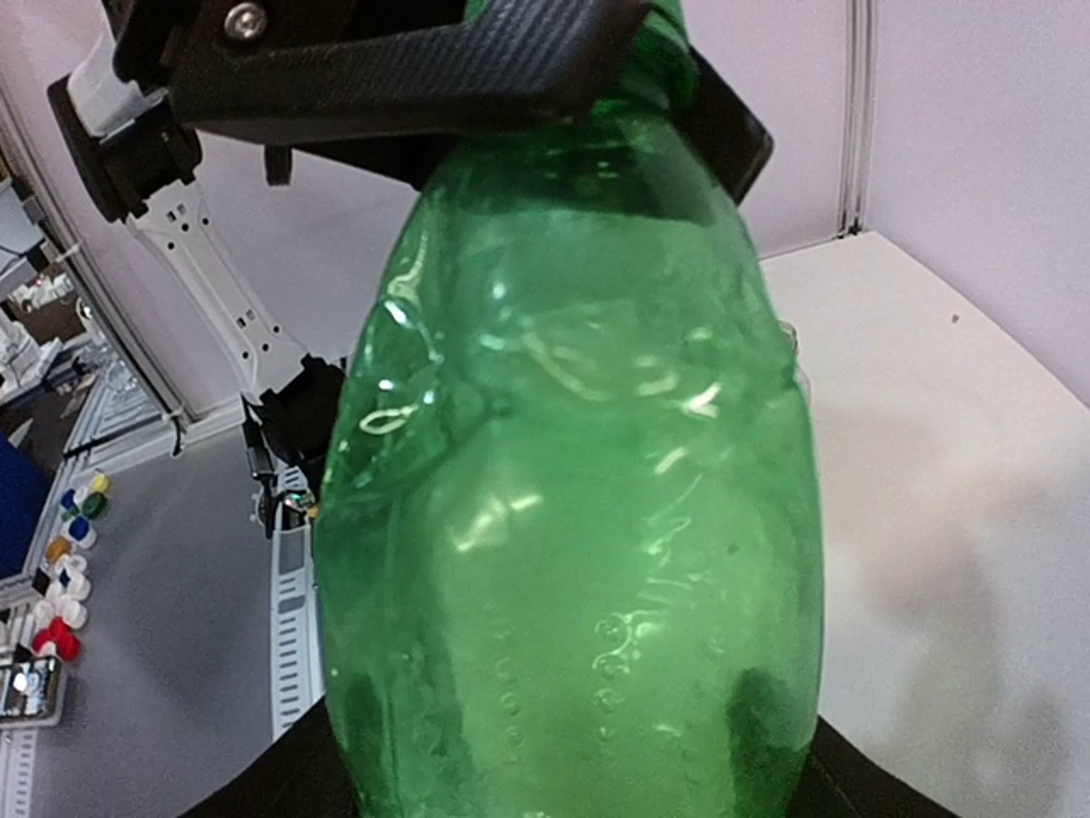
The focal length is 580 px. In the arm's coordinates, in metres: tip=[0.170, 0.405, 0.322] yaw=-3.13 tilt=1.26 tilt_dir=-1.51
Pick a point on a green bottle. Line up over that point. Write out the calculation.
Green bottle: at (569, 535)
Going straight down, the gripper lands at: (554, 706)
Error right in the image ≈ 0.012 m
Error up in the image ≈ -0.002 m
Image right, in the arm's axes = (cos(yaw), sin(yaw)) = (cos(-3.13), sin(-3.13)) = (-1.000, -0.012)
Image up, in the arm's axes = (-sin(yaw), cos(yaw)) = (0.012, -1.000)
Move = error right × image right + error up × image up = 0.012 × (-1.000, -0.012) + (-0.002) × (0.012, -1.000) = (-0.012, 0.002) m
Goal = tip + move = (0.170, 0.405) + (-0.012, 0.002) = (0.158, 0.407) m
Length of the move = √((-0.012)² + 0.002²) = 0.012 m
Already lined up (within 0.02 m)? 0.012 < 0.02, so yes
